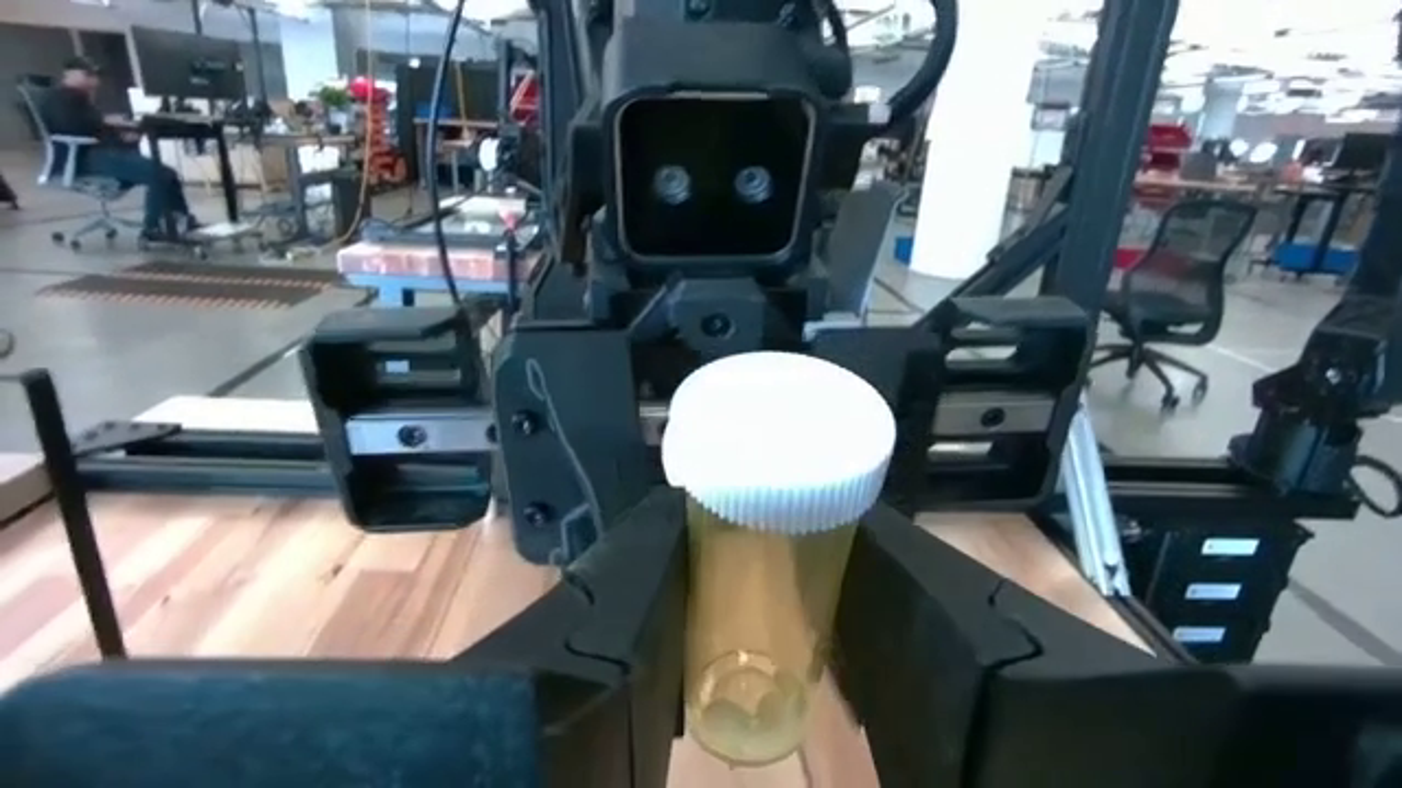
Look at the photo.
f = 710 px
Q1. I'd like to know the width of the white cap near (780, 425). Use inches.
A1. 1.1 in

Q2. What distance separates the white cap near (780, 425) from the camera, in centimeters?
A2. 8.8 cm

